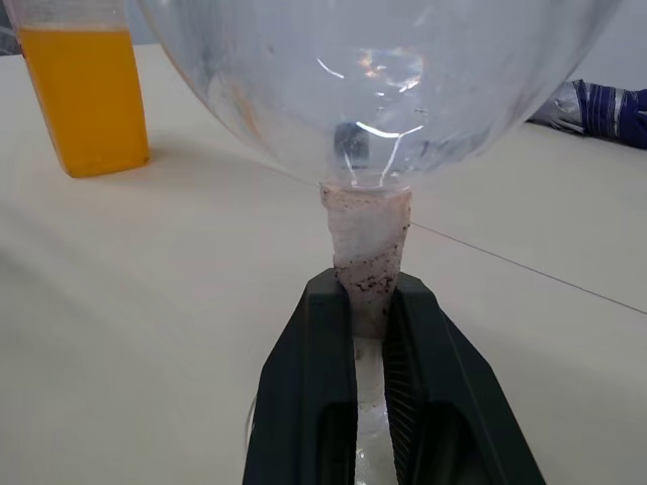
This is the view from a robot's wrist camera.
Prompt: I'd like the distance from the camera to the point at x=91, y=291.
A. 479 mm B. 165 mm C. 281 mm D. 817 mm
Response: B. 165 mm

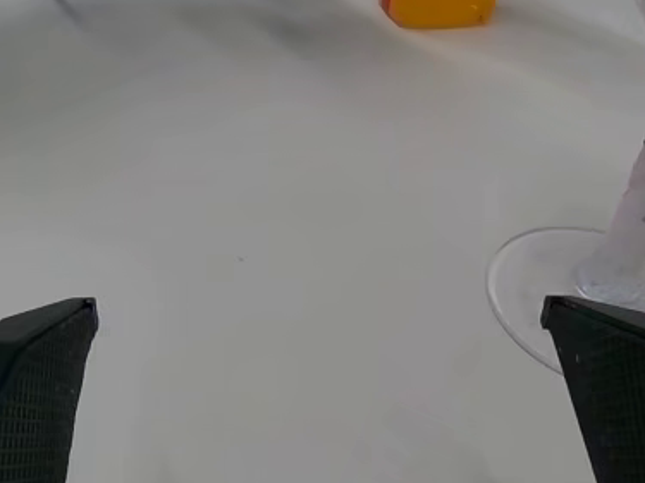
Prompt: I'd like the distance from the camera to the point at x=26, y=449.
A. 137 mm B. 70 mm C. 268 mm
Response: B. 70 mm

